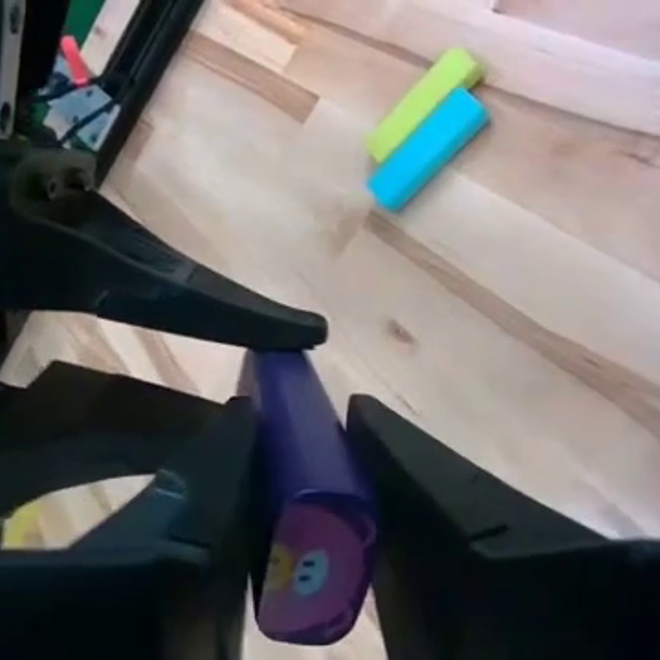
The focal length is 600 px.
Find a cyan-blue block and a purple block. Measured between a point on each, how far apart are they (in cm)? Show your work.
Cyan-blue block: at (455, 120), depth ~ 33.3 cm
Purple block: at (321, 512), depth ~ 7.9 cm
Offset in the image plane ~ 17.4 cm
Depth offset = 33.3 - 7.9 = 25.4 cm
Straight-line distance = sqrt(offset in the image plane**2 + depth offset**2) = sqrt(17.4**2 + 25.4**2) = 30.8 cm
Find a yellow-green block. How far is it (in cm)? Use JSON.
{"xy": [455, 72], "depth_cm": 34.0}
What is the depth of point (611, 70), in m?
0.296
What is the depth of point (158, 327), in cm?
12.9
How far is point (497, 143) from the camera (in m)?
0.328
